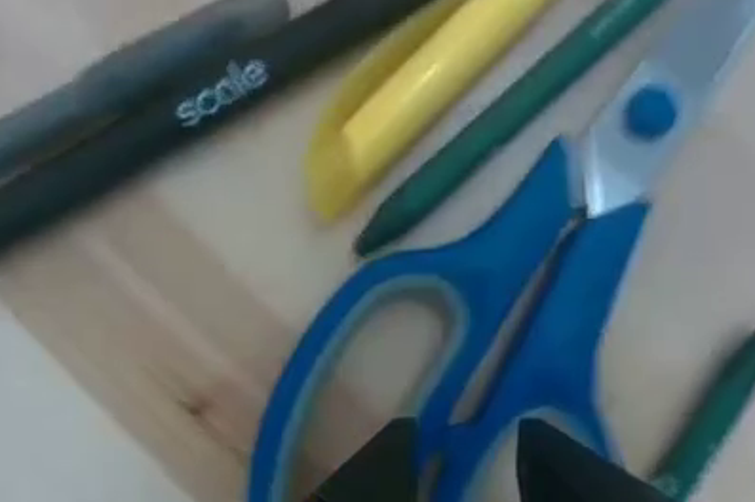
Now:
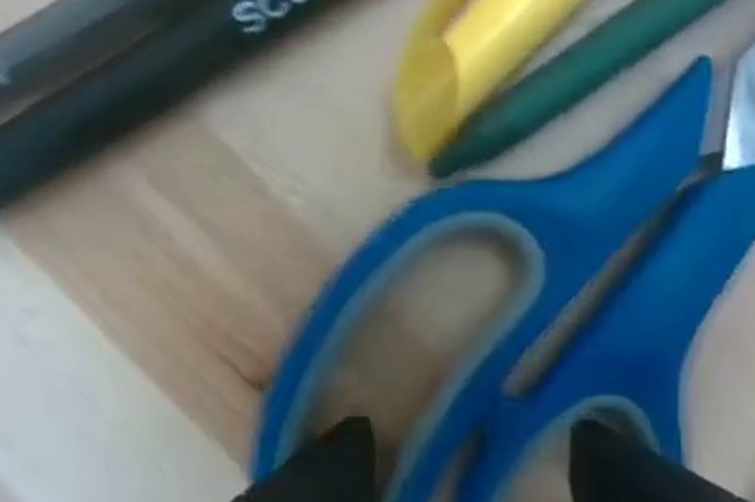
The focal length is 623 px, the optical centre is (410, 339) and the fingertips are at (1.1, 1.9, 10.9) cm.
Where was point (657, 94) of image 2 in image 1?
[527, 169]
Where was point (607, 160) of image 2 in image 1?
[501, 222]
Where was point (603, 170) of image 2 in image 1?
[500, 229]
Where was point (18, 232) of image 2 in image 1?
out of view
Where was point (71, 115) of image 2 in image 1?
[42, 188]
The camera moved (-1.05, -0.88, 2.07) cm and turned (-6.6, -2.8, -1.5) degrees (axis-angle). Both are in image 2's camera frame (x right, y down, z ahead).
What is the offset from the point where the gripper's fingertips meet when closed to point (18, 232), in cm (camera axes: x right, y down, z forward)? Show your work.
Same point in image 1: out of view, so can't triangulate
Depth ≈ 10.3 cm
Right of the camera = (x - centre x) × depth / focal length = (18 - 410) × 10.3 / 623 = -6.5 cm
Down from the camera = (y - centre y) × depth / focal length = (232 - 339) × 10.3 / 623 = -1.8 cm
From the fingertips = (right, down, depth) - fingertips = (-6.5, -1.8, 10.3) - (1.1, 1.9, 10.9) = (-7.6, -3.7, -0.6) cm
Between the fingers? no
